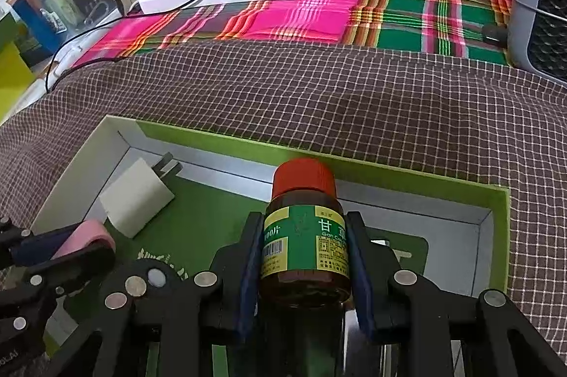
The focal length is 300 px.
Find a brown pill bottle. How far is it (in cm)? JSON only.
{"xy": [304, 242], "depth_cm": 9.5}
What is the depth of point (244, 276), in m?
0.081
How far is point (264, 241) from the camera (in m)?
0.103
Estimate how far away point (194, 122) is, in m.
0.207
